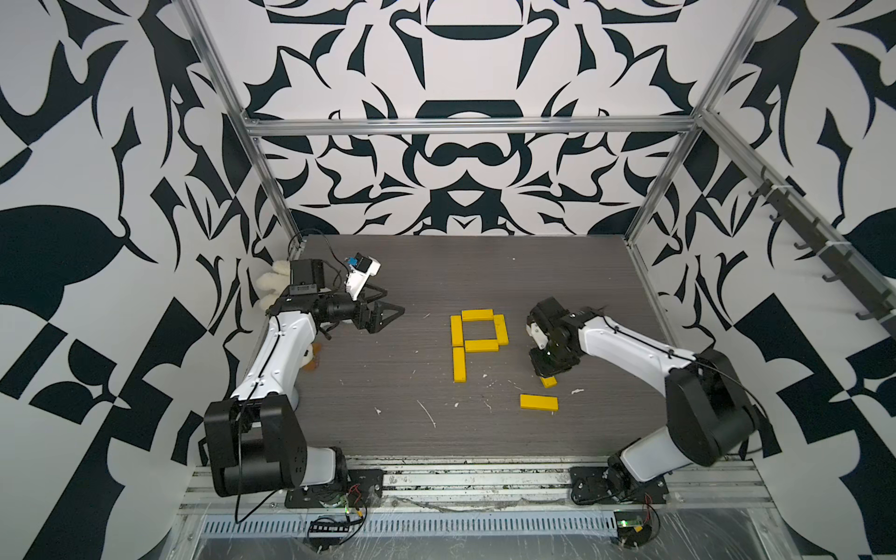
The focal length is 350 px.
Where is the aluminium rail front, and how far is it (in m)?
(471, 485), 0.766 m
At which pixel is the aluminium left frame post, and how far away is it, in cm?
(292, 234), 123.3 cm
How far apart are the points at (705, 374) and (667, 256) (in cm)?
68.5
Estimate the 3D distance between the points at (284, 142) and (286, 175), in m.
0.105
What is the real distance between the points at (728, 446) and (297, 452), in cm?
55.2
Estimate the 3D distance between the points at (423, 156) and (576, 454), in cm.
87.3
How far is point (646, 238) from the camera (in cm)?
122.3
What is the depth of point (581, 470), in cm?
77.3
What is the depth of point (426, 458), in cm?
81.4
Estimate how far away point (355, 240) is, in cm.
125.6
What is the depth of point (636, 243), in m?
1.269
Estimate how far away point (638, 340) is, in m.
0.553
